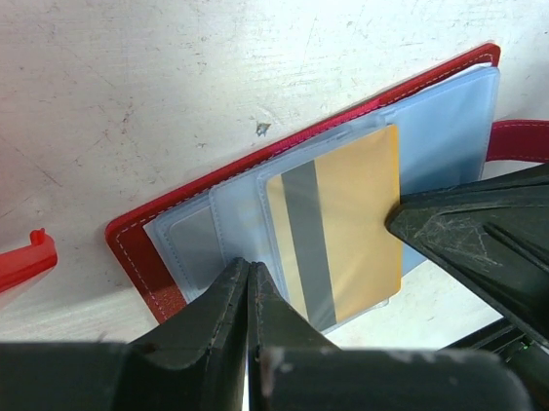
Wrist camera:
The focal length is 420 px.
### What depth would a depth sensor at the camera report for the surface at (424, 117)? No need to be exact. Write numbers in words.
Sixteen centimetres

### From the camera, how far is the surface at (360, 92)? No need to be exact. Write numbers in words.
Fifteen centimetres

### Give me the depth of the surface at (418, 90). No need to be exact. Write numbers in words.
Sixteen centimetres

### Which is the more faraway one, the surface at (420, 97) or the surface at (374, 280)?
The surface at (374, 280)

